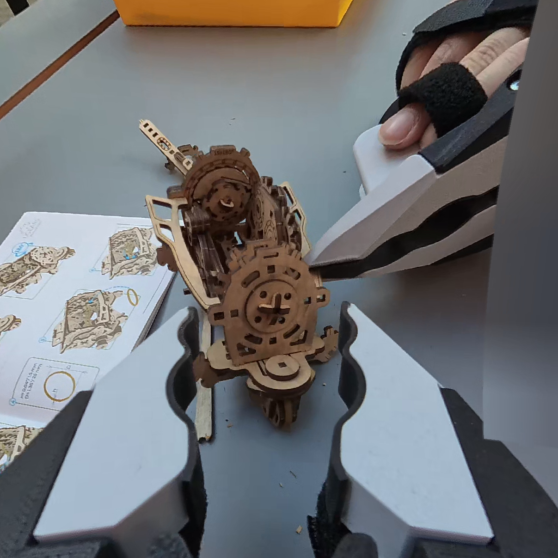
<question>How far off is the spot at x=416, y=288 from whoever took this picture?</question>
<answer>Looks like 21.3 centimetres.</answer>
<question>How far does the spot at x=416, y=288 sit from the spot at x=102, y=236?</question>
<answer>Approximately 21.1 centimetres.</answer>
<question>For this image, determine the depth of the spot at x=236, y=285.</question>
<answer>Approximately 14.5 centimetres.</answer>
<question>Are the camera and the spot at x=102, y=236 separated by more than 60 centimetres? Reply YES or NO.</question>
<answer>NO</answer>
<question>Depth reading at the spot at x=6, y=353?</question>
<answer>Around 20.3 centimetres.</answer>
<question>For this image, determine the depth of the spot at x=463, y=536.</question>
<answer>Close to 5.5 centimetres.</answer>
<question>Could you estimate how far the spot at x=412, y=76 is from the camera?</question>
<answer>Roughly 21.2 centimetres.</answer>
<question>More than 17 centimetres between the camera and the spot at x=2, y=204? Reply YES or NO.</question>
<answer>YES</answer>
